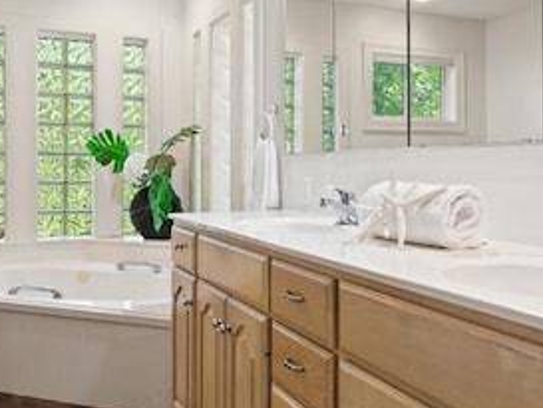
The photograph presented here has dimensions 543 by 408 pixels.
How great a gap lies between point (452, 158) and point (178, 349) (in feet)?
4.24

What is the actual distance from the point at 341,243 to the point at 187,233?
0.82 metres

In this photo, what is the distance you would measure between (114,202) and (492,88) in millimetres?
3121

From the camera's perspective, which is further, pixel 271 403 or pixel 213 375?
pixel 213 375

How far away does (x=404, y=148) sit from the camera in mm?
1998

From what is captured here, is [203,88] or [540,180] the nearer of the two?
[540,180]

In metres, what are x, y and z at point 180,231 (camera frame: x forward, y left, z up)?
(2.31, 0.34, -0.10)

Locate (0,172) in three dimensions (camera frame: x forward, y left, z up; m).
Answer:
(3.98, 1.75, 0.21)

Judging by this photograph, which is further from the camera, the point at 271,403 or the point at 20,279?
the point at 20,279

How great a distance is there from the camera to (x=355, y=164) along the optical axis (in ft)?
7.50

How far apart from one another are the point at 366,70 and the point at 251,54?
1.06 m

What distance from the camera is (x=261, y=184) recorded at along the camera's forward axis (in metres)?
2.76

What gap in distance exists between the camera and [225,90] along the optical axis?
365 centimetres

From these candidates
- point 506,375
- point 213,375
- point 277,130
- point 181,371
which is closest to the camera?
point 506,375

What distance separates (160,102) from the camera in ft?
14.0

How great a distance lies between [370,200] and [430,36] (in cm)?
56

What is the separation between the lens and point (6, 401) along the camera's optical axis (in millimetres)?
2960

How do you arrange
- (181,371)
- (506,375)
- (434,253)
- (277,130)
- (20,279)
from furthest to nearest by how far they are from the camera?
(20,279) → (277,130) → (181,371) → (434,253) → (506,375)

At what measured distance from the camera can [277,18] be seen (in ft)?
9.24

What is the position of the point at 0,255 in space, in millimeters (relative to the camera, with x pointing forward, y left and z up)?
(3915, 1709, -319)

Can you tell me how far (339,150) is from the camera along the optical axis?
239cm

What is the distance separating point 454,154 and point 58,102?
3.10 meters

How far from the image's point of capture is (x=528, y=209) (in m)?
1.49
